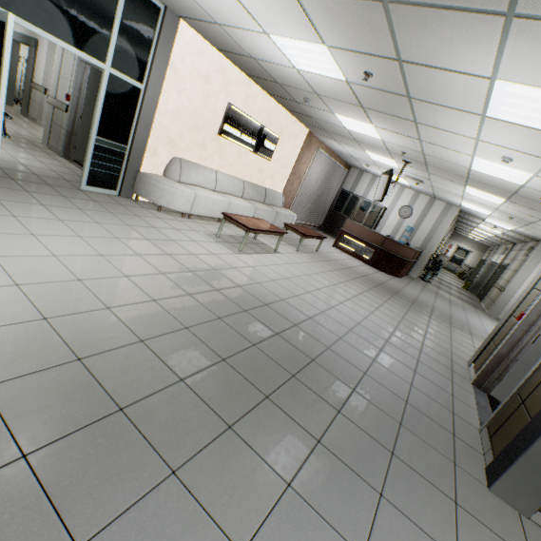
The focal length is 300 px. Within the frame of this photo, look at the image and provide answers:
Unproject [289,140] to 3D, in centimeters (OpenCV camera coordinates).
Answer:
(58, -410, 979)

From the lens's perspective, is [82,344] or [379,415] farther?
[379,415]

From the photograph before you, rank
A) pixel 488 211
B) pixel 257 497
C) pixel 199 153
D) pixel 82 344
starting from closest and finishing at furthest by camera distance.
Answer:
pixel 257 497 → pixel 82 344 → pixel 199 153 → pixel 488 211

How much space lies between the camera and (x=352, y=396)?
3.00 meters

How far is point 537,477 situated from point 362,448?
1.37 metres

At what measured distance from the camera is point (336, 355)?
3.66 metres

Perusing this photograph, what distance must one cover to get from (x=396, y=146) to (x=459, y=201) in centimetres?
518

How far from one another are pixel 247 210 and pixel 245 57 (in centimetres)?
336

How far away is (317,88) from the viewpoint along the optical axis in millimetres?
5910

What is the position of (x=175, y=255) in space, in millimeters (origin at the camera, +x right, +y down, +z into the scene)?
(-1403, -217, 4426)

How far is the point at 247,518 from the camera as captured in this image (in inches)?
60.2

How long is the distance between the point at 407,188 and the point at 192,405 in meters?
14.1

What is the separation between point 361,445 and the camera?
2405 mm

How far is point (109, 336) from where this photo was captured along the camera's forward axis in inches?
91.2

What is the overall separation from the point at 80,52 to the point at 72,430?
210 inches

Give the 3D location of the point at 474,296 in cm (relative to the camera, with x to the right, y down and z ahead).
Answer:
(1140, 147, 1749)

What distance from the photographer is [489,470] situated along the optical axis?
108 inches

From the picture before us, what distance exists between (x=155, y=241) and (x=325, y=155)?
9240 mm

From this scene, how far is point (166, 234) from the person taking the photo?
16.8 ft

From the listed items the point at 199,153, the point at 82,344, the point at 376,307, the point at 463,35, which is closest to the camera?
the point at 82,344

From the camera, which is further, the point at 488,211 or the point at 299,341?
the point at 488,211

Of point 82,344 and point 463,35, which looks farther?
point 463,35

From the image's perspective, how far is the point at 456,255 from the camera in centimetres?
2853
